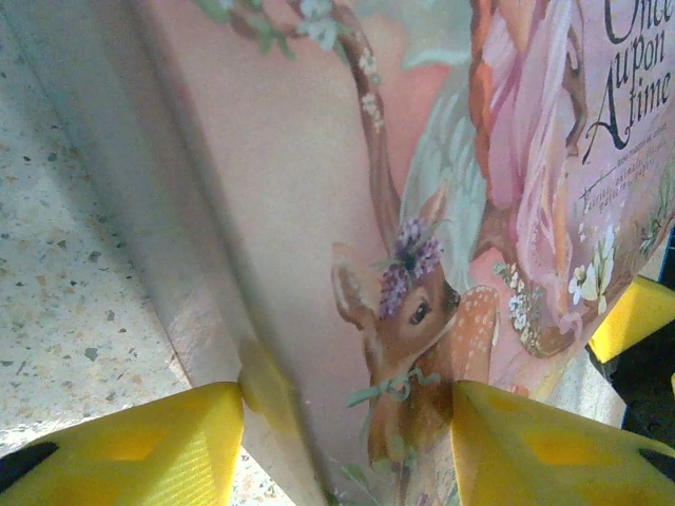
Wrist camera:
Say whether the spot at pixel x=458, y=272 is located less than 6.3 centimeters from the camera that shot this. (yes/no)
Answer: no
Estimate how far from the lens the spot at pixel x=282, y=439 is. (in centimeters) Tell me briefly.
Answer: From the viewpoint of this photo, the spot at pixel x=282, y=439 is 7.2 centimeters away.
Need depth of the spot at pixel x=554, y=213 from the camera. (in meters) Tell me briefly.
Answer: The spot at pixel x=554, y=213 lies at roughly 0.103 meters from the camera.
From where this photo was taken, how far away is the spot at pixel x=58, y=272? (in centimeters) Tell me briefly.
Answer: From the lens, the spot at pixel x=58, y=272 is about 10.8 centimeters away.
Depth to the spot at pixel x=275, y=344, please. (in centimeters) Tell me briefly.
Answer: The distance between the lens and the spot at pixel x=275, y=344 is 5.6 centimeters.
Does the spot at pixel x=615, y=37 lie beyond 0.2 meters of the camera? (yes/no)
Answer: no
